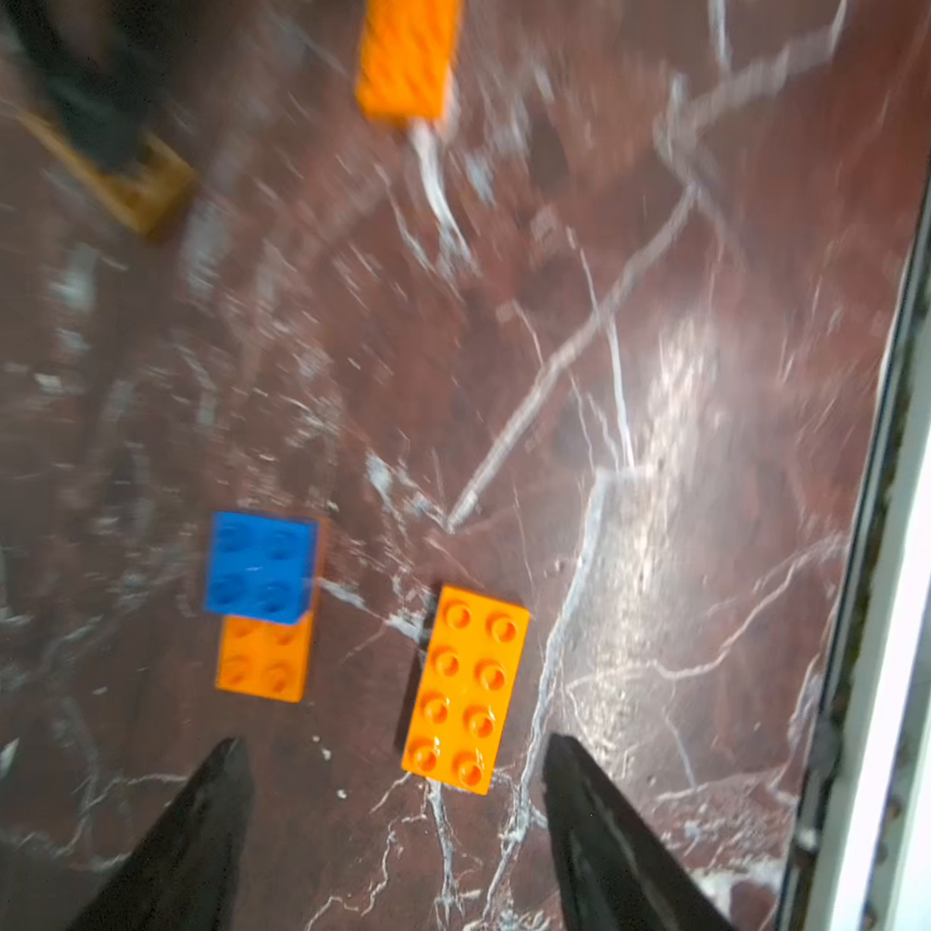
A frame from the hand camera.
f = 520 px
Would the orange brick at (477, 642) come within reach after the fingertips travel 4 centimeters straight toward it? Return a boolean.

False

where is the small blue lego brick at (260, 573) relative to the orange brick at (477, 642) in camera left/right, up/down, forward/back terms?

7.5 centimeters to the left, 2.6 centimeters up, 1.3 centimeters back

